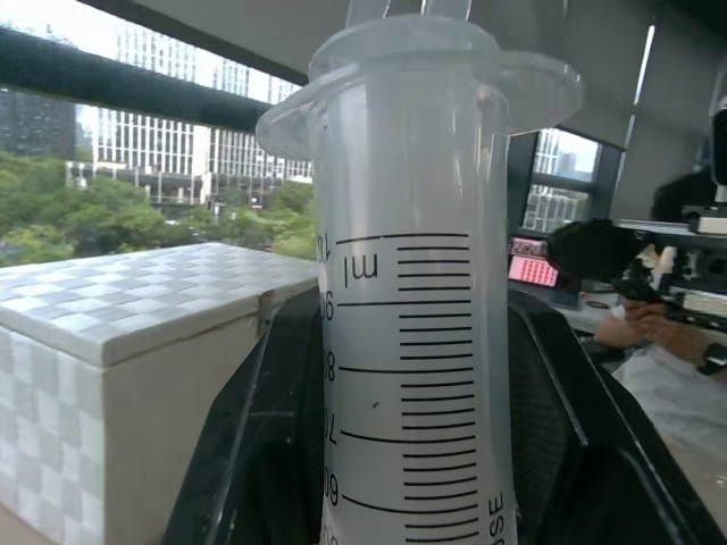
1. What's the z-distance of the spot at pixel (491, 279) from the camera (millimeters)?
The depth is 73 mm.
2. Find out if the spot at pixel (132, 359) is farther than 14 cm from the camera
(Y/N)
Y
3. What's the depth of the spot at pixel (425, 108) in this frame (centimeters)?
It's about 7.1 cm away.
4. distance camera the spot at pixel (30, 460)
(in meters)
Estimated at 0.314 m.
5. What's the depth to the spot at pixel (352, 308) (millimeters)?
Estimated at 74 mm.
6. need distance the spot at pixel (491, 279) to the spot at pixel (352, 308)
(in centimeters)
roughly 2.3 cm
